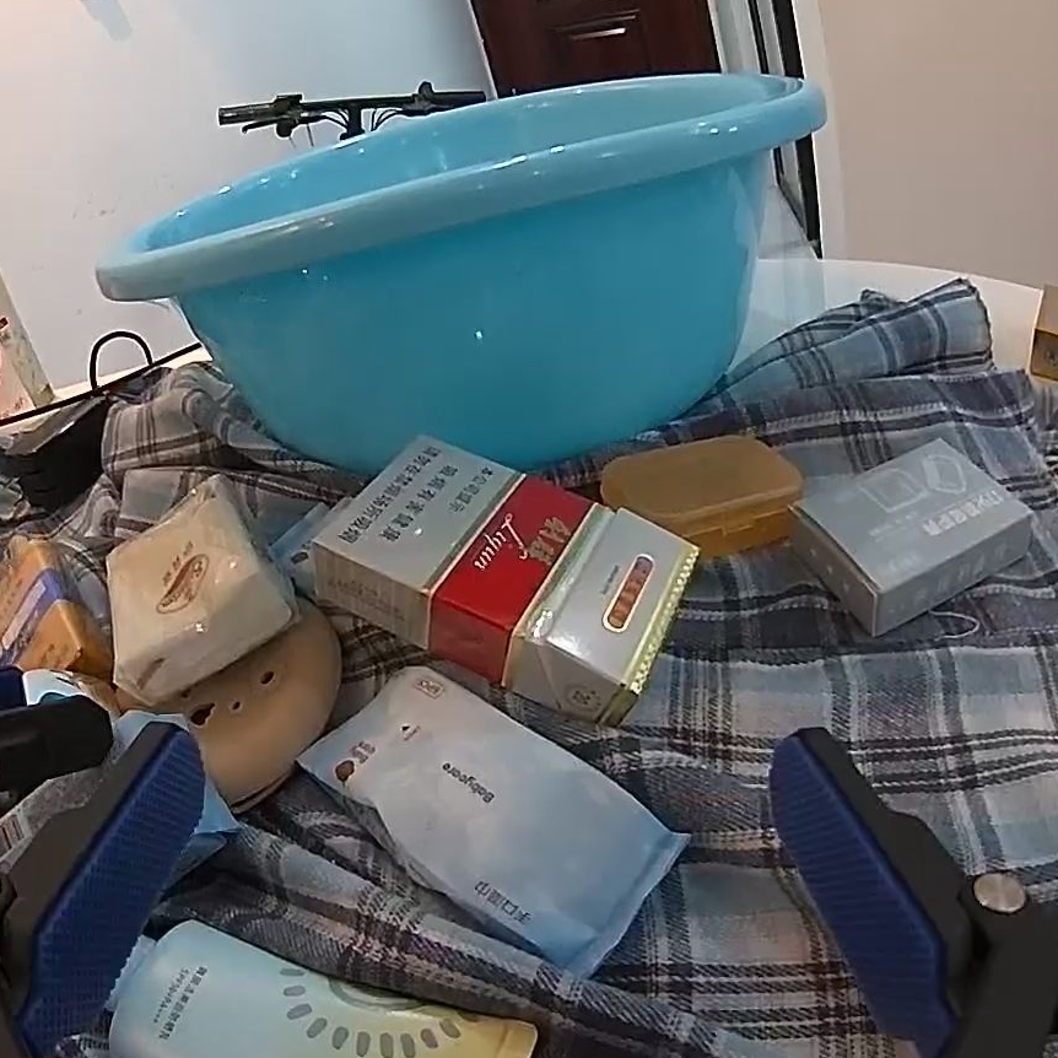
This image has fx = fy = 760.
to get centred horizontally in the frame, the grey box at 923,527 needs to go left.
Which way the grey box at 923,527 moves to reach the white-red box at 555,593, left or right in the image: left.
